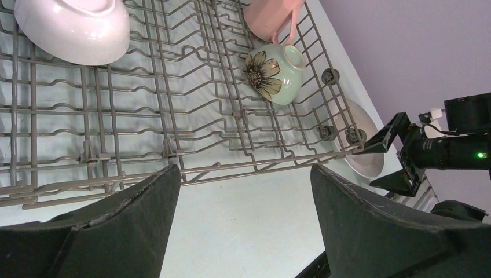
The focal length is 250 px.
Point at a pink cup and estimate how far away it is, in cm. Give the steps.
Position in the image: (268, 14)
Endpoints: (246, 22), (296, 22)
Size in pixels = 296 - 246 = 50 px
Physical size ≈ 9.8 cm
Distance from the camera = focal length × physical size / size in pixels = 250 × 9.8 / 50 = 49.0 cm
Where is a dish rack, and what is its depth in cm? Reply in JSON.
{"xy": [101, 123], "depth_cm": 27.7}
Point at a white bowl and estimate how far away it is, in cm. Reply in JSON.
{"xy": [77, 29], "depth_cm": 25.3}
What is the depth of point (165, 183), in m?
0.123
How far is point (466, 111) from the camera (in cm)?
38.5
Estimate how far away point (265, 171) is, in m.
0.348
